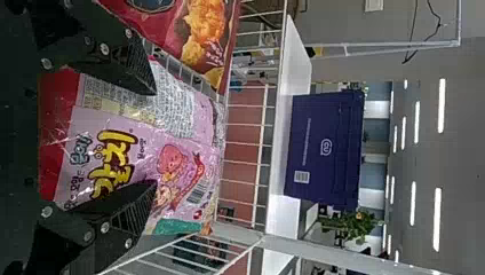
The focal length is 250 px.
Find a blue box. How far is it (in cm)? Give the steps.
Pixel: (327, 117)
Endpoints: (320, 202), (329, 93)
Size in pixels = √((329 − 320)² + (202 − 93)²) = 109 px
True size ≈ 49.4 cm
Depth = focal length × true size ÷ size in pixels = 250 × 49.4 ÷ 109 = 113.3 cm
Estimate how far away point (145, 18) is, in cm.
22.5
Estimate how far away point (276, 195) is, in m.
1.120
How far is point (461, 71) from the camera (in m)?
1.938
